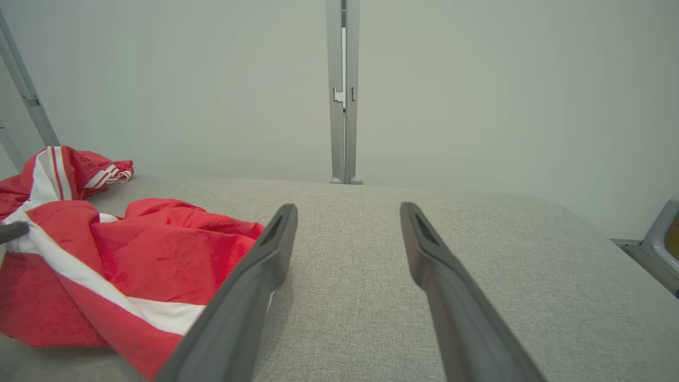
**Question:** What's the front-to-back distance from the spot at pixel (x=304, y=332) to the wall located at (x=477, y=79), relative to the camera, in cm? Leave out the unit.
**Answer:** 37.9

**Question:** Figure out whether the spot at pixel (x=343, y=46) or the spot at pixel (x=421, y=364) is nearer the camera.
**Answer:** spot at pixel (x=421, y=364)

**Question:** What's the depth to the spot at pixel (x=52, y=176), in cm? Leave out the unit.
**Answer:** 33.0

**Question:** how far away is the spot at pixel (x=211, y=118) from the camera in this shot
Report lengths in cm. Leave out the unit.
**Answer:** 68.7

